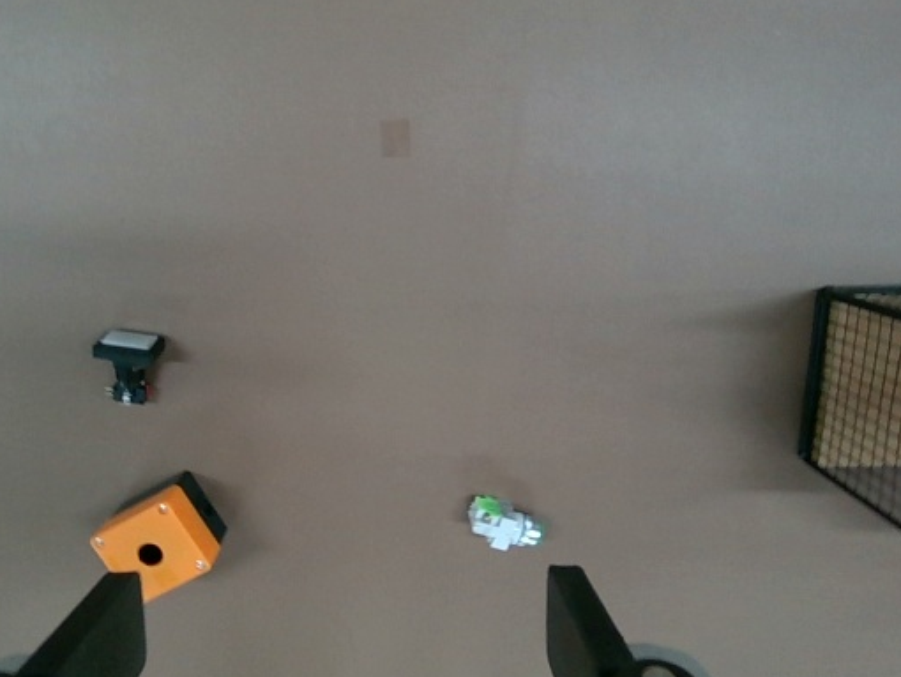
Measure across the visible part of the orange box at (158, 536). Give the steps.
Real span ≈ 8.0 cm
Opposite edges: (137, 500), (186, 582)
Span in the image = √((186 − 137)² + (582 − 500)²) = 96 px
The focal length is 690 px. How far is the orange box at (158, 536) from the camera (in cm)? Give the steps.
Distance from the camera = focal length × real span ÷ span in the image = 690 × 8.0 ÷ 96 = 57.5 cm
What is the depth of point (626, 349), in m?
0.593
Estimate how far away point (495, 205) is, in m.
0.566
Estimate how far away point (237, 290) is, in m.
0.584
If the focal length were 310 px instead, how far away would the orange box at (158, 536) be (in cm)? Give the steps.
Distance from the camera = focal length × real span ÷ span in the image = 310 × 8.0 ÷ 96 = 25.8 cm
